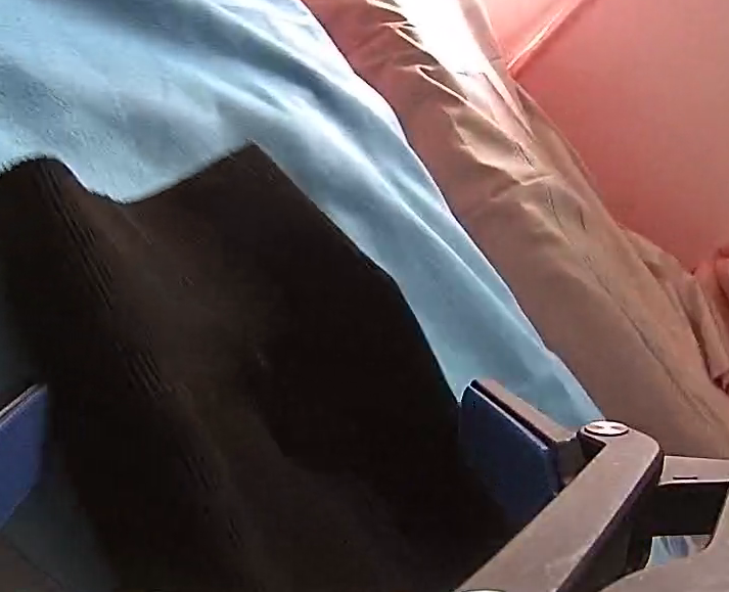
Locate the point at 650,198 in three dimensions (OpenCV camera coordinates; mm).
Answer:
(558, -174, 1405)

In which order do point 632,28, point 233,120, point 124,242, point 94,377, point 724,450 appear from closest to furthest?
point 94,377, point 124,242, point 233,120, point 724,450, point 632,28

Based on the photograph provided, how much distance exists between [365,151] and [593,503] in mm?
325

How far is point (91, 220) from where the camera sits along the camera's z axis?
14.8cm

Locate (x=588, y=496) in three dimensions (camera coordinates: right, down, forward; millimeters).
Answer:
(26, 23, 83)

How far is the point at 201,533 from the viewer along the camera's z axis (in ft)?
0.427

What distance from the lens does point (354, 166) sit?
0.352 meters

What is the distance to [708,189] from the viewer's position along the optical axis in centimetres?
136.7

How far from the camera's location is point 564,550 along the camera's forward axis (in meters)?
0.073

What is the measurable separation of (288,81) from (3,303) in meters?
0.231

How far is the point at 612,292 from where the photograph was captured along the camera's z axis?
886mm

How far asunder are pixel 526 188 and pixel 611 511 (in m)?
0.814

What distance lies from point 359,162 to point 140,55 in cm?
12.3

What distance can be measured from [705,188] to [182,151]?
1.332m

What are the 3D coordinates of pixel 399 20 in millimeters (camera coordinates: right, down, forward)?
(47, -325, 872)

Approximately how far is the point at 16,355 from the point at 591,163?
1.411 meters

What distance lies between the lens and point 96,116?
23.7 cm

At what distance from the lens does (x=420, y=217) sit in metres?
0.391

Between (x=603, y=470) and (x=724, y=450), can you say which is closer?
(x=603, y=470)

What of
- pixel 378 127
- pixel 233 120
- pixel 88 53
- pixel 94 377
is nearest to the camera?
pixel 94 377

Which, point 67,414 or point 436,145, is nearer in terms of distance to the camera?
point 67,414

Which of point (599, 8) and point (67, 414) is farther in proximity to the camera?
point (599, 8)

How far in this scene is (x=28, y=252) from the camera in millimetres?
142
